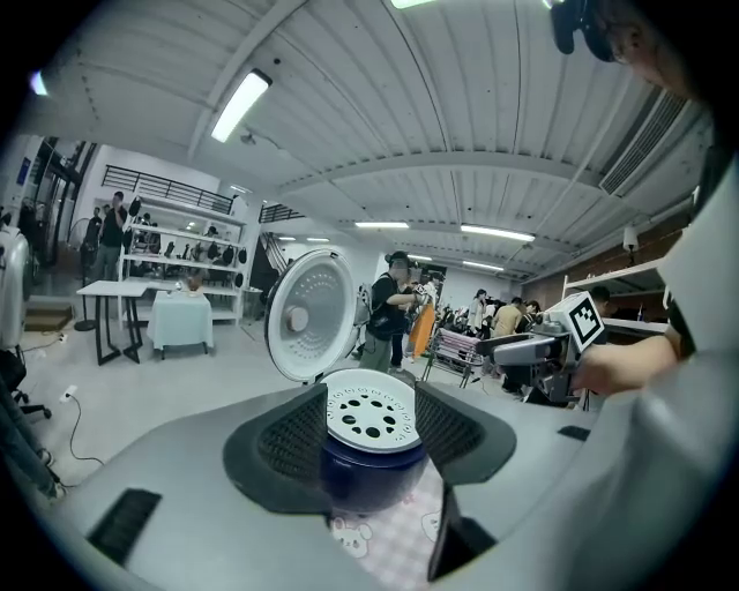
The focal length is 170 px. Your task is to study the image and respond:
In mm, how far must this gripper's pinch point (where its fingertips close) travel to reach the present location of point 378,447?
184

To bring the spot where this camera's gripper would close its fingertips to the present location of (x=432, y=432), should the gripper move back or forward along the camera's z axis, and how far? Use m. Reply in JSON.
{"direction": "back", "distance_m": 0.040}

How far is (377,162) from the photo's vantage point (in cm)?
201.5

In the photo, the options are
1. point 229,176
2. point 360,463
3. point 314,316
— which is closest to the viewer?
point 360,463

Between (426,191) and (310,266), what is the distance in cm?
300.5

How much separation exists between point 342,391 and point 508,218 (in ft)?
12.378

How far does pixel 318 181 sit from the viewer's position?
2566 mm

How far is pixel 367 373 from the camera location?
1.375ft

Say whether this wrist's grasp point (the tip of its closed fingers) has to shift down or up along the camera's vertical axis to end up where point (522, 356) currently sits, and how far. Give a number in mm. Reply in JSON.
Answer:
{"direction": "down", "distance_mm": 25}

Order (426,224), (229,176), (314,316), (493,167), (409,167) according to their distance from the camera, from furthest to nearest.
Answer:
(426,224)
(229,176)
(409,167)
(493,167)
(314,316)

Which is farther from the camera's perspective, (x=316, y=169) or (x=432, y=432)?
(x=316, y=169)

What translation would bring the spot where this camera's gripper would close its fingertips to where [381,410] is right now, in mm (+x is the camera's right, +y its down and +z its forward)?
(21, 184, 230)

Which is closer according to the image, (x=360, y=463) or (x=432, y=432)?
(x=432, y=432)

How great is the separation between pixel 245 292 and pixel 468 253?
5.229 metres

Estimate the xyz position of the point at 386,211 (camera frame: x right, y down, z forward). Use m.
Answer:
(0.390, -1.919, 3.572)

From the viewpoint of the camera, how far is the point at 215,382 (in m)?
1.279

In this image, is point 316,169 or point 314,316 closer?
point 314,316

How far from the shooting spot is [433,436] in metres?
0.069

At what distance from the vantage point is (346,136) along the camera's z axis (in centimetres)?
165.0

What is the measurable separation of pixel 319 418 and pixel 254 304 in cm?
382.4

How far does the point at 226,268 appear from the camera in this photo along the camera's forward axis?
7.879 ft

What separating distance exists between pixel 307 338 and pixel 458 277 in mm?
5008

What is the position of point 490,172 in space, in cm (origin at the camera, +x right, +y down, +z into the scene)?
(154.3, -161.8, 167.0)

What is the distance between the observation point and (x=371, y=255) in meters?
4.418

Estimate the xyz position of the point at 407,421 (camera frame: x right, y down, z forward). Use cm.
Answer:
(7.9, 25.0, 31.3)

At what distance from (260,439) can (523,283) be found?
5.711 metres

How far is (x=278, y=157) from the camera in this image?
2107 mm
